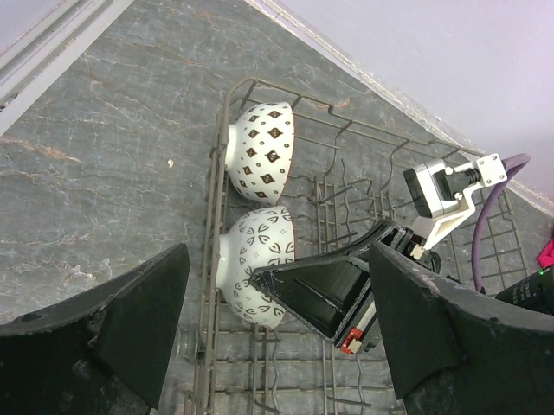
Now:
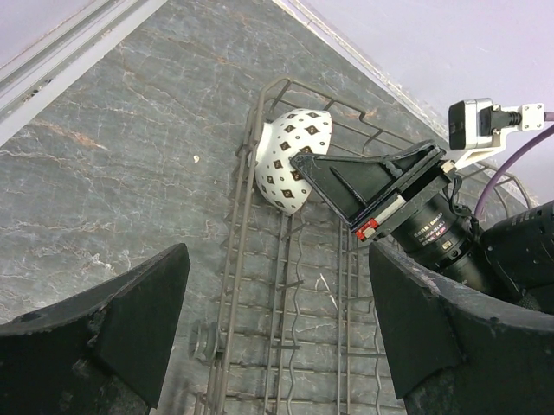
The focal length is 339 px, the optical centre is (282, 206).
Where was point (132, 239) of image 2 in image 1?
[112, 247]
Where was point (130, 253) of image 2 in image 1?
[111, 262]
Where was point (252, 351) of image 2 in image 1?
[238, 346]
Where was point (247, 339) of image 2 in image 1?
[232, 335]
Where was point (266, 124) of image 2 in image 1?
[231, 128]
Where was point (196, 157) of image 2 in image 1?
[170, 162]
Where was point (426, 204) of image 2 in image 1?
moved
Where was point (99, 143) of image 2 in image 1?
[72, 156]
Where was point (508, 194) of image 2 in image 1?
hidden
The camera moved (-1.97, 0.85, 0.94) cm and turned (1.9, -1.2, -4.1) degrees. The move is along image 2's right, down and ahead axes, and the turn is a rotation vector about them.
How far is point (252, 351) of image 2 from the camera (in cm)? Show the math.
Same point in image 1: (238, 346)
Lens distortion: small
With the camera's turn undone = (238, 346) rotated by (-1.9, 1.2, 4.1) degrees = (234, 356)
Disparity in x = 234 - 252 = -18 px
Pixels from centre = 234 - 282 = -48 px
Depth = (focal length * move right - pixels from centre * move ahead) / disparity = (339 * (-1.97) - (-48) * 0.94) / (-18) = (-667.83 - (-45.12)) / (-18) = -622.71 / (-18) = 34.6 cm
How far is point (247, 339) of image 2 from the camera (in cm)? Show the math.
Same point in image 1: (232, 335)
Lens distortion: small
With the camera's turn undone = (232, 335) rotated by (-1.9, 1.2, 4.1) degrees = (229, 344)
Disparity in x = 229 - 247 = -18 px
Pixels from centre = 229 - 282 = -53 px
Depth = (focal length * move right - pixels from centre * move ahead) / disparity = (339 * (-1.97) - (-53) * 0.94) / (-18) = (-667.83 - (-49.82)) / (-18) = -618.01 / (-18) = 34.3 cm
